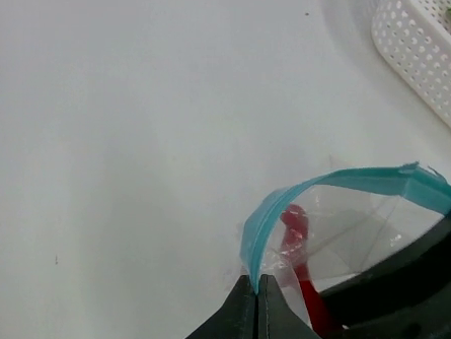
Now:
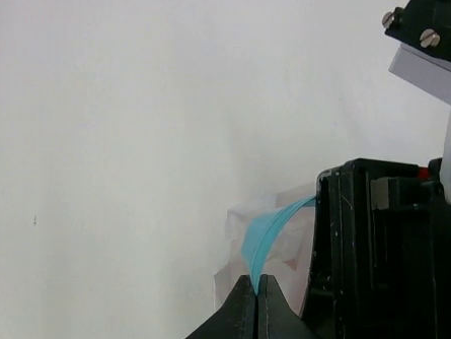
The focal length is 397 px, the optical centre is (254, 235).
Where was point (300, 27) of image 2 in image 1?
[283, 102]
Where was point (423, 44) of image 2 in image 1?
moved
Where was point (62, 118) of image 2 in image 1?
[75, 159]
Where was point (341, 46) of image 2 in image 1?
[313, 125]
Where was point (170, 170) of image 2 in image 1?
[178, 222]
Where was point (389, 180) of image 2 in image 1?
moved
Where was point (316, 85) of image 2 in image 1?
[294, 159]
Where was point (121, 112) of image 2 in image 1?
[131, 161]
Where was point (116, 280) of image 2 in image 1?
[137, 318]
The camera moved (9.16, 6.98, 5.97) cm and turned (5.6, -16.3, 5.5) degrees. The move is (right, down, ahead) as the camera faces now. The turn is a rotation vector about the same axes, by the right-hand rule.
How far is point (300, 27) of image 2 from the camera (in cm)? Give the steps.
In image 1: (283, 102)
Lens distortion: small
Corrected for the turn = (283, 102) rotated by (-5.6, 16.3, -5.5) degrees = (388, 130)
Shift in y = 130 − 27 = 103 px
Pixels from centre = 130 − 235 = -105 px
Depth = (focal length × move down − pixels from centre × move ahead) ÷ shift = (397 × 6.98 − (-105) × 5.97) ÷ 103 = (2771.06 − (-626.85)) ÷ 103 = 3397.91 ÷ 103 = 33.0 cm
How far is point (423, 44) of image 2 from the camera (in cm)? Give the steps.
In image 1: it moved, so can't triangulate
Depth by eye ≈ 12.7 cm
